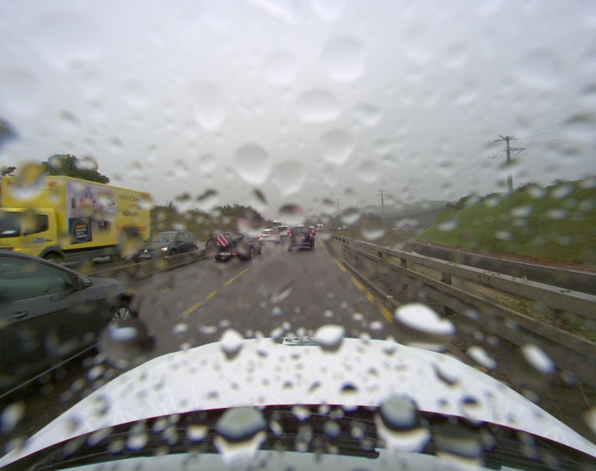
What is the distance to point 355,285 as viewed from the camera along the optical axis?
7.51m

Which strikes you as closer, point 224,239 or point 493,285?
point 493,285

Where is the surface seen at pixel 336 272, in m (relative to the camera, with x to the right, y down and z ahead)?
(1.24, 1.20, 9.72)

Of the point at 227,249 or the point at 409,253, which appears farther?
the point at 227,249

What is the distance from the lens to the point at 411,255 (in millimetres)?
5931

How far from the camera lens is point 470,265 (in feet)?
13.2

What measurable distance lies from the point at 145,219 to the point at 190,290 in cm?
724

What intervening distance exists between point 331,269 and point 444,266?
6.01 m

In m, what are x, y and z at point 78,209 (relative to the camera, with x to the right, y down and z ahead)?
(-9.20, -1.07, 12.12)

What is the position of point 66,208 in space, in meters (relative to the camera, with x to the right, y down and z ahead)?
(-9.70, -1.12, 12.13)

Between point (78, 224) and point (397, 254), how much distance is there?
41.7ft

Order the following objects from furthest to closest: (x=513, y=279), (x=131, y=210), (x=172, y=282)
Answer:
(x=131, y=210) → (x=172, y=282) → (x=513, y=279)

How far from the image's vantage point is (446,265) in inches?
178

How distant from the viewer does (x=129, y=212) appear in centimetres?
1543

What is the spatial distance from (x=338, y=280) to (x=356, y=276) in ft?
2.48

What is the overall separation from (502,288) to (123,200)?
16.3 meters

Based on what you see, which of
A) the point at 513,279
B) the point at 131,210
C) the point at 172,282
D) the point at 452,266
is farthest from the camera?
the point at 131,210

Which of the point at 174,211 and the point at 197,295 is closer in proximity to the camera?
the point at 197,295

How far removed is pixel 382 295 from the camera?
622 centimetres

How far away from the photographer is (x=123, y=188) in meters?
14.8

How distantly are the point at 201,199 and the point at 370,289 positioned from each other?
860cm

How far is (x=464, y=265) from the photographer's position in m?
4.09

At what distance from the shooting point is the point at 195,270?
12338 millimetres
